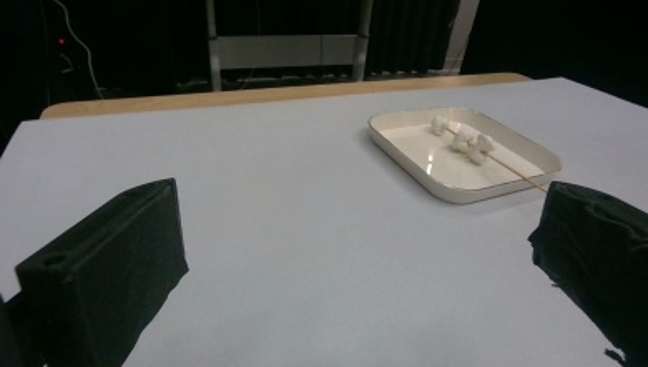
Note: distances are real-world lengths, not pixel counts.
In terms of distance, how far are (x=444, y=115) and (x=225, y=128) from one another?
0.832 feet

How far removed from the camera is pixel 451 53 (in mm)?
2681

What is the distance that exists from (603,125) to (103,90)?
74.34 inches

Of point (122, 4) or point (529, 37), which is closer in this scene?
point (529, 37)

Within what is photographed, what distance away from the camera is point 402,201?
29.6 cm

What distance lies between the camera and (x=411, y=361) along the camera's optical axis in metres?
0.183

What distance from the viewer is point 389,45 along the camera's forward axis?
2.392 metres

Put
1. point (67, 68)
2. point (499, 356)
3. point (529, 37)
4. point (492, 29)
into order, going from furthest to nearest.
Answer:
point (67, 68)
point (492, 29)
point (529, 37)
point (499, 356)

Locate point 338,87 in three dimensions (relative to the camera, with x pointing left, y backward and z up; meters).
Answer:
(-0.022, -0.571, 0.153)

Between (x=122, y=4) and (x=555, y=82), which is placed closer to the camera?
(x=555, y=82)

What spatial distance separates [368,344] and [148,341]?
111mm

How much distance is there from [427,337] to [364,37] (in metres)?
1.798

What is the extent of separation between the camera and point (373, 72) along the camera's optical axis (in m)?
2.480

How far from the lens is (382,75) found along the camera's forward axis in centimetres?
250.6

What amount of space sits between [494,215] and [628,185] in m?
0.171

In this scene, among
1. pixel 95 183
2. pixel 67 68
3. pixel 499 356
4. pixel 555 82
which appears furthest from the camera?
pixel 67 68

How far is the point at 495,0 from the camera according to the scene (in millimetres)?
1344

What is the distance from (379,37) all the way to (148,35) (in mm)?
1419

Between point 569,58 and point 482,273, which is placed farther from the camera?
point 569,58

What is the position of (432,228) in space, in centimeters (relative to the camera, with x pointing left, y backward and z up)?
(-8.2, -27.1, -3.4)

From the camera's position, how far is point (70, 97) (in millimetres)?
1373

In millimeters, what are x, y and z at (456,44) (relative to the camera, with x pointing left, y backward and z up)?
(-973, -2639, 1030)

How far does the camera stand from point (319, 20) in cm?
188.4
